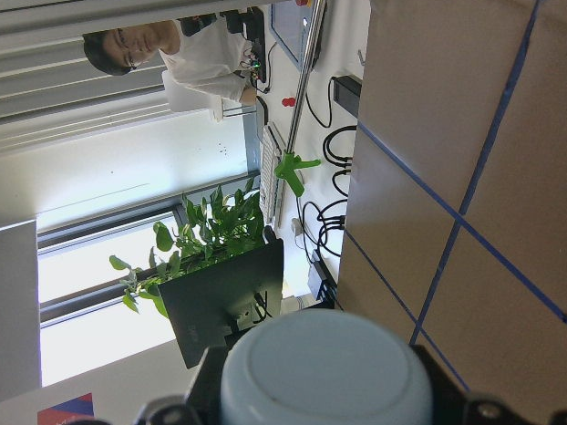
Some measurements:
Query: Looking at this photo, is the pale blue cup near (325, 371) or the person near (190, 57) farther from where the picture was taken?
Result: person
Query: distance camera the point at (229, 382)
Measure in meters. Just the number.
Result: 0.112
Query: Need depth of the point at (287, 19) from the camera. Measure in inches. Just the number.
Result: 36.1
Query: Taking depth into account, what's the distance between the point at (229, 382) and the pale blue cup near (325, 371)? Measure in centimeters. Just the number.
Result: 2.6
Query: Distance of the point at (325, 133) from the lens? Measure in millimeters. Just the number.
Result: 964
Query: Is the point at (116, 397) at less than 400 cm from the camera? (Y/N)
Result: Y
